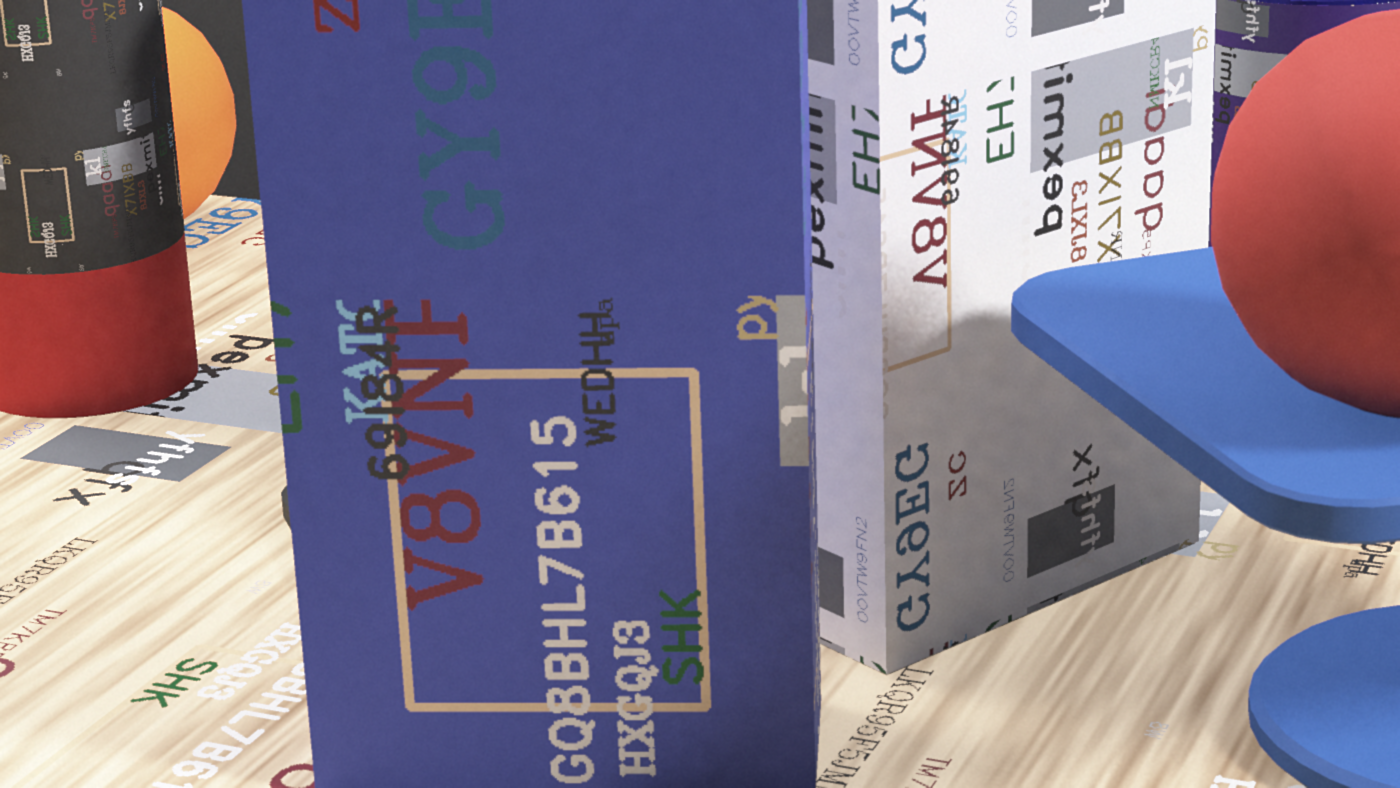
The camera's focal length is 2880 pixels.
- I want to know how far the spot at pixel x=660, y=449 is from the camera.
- It's 21.0 in away.
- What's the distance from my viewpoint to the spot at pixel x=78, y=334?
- 29.6 in.
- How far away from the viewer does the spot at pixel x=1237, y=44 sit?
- Depth: 26.0 in.
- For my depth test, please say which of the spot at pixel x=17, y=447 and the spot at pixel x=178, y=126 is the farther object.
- The spot at pixel x=178, y=126 is more distant.
